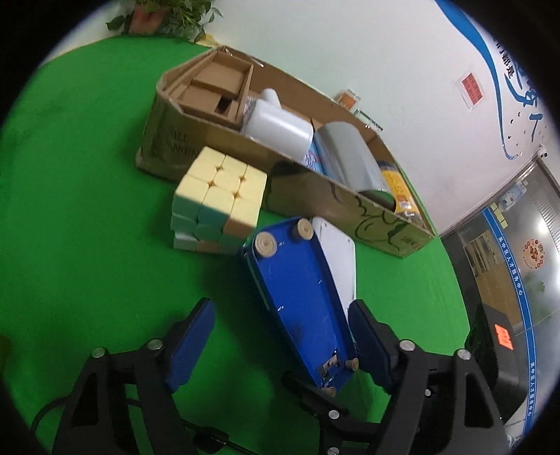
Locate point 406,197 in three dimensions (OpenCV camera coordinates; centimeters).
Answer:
(17.5, -6.0, 26.0)

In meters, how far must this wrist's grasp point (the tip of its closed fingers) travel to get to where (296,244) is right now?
0.050

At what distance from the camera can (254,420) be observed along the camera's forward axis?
0.399 feet

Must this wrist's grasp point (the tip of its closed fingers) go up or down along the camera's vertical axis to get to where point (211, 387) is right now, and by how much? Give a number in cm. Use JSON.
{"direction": "down", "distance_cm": 7.0}

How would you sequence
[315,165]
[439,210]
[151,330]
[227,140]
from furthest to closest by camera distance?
[439,210]
[315,165]
[227,140]
[151,330]

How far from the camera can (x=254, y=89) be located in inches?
15.12

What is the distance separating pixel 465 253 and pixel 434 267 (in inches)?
83.73

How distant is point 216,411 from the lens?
114 millimetres

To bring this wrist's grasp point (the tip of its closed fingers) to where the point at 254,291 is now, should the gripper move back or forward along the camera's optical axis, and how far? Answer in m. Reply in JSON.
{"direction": "forward", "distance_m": 0.048}

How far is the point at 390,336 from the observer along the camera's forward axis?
0.078 metres

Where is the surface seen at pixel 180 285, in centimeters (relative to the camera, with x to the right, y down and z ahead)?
(-7.7, 3.4, 15.2)

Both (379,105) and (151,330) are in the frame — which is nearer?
(151,330)

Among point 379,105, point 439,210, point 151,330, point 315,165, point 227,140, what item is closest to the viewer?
point 151,330

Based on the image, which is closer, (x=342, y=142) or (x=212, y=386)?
(x=212, y=386)

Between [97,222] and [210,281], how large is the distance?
0.374ft

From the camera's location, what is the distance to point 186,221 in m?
0.134

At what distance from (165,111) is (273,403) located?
0.243 m

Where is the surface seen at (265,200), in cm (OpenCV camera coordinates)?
(-1.4, -4.1, 21.1)

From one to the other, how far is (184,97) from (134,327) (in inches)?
9.49

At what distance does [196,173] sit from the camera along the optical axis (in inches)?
5.14

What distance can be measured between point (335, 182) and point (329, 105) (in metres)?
0.355

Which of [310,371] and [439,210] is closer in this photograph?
[310,371]

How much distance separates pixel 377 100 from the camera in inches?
33.96

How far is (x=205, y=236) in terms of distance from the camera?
0.147 meters

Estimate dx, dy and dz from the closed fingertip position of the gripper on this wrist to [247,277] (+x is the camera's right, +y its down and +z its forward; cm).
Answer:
(-2.8, -0.4, 5.0)

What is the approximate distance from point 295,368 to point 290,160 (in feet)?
0.572

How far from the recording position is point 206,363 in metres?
0.131
